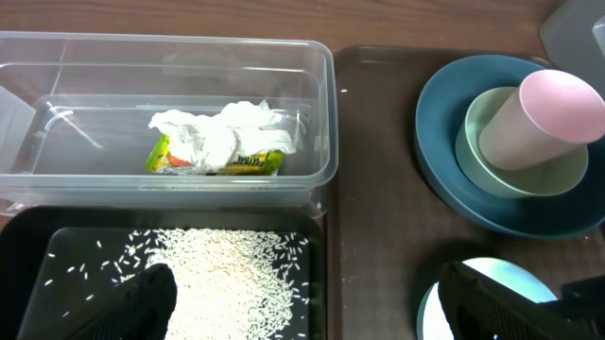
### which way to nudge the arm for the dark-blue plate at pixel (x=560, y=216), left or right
right

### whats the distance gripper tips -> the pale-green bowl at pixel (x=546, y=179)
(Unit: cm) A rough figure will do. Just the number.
32

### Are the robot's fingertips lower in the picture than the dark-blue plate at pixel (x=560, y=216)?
yes

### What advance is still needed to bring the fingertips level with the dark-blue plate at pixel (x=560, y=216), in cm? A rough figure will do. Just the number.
17

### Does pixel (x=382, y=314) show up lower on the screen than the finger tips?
yes

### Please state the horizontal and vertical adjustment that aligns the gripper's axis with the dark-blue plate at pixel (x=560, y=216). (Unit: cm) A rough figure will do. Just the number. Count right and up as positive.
(24, -9)

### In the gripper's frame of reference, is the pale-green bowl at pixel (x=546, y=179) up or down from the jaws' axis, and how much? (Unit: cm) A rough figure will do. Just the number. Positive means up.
-7

